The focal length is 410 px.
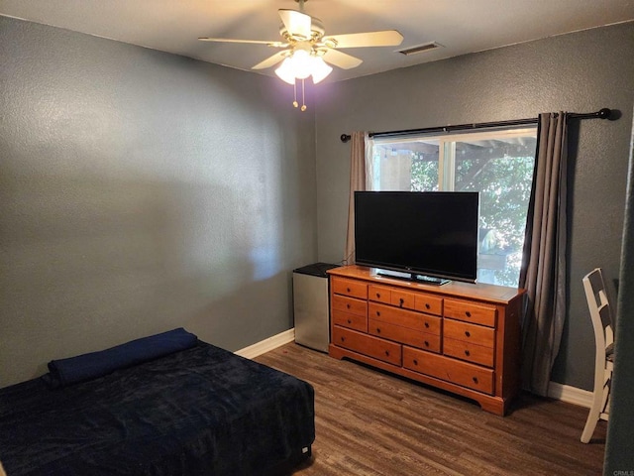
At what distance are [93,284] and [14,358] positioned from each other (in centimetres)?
61

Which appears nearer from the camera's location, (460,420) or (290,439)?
(290,439)

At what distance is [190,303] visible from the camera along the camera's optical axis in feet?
11.2

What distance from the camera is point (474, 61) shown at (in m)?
3.26

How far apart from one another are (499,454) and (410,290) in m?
1.23

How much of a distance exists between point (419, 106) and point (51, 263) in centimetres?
307

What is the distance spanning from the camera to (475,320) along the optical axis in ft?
9.57

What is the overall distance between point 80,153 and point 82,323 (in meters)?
1.14

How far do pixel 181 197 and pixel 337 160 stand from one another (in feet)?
5.46

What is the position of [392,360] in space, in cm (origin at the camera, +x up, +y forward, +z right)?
(-101, 342, 63)

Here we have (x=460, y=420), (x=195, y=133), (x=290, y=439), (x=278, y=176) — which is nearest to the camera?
(x=290, y=439)

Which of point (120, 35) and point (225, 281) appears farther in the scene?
point (225, 281)

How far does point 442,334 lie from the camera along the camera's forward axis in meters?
3.10

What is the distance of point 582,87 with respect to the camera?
2801 millimetres

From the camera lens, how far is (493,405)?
2885 mm

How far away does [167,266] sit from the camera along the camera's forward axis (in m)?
3.23

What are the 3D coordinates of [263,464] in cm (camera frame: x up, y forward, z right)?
(-122, 222, -29)

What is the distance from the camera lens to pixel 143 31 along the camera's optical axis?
2676 mm

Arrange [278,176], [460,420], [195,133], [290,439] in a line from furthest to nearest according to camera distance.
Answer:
[278,176], [195,133], [460,420], [290,439]

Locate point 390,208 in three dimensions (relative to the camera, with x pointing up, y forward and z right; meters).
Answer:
(0.25, 3.50, 0.63)

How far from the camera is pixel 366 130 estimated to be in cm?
399

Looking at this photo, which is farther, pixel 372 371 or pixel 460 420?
pixel 372 371

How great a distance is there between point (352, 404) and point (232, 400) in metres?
1.14
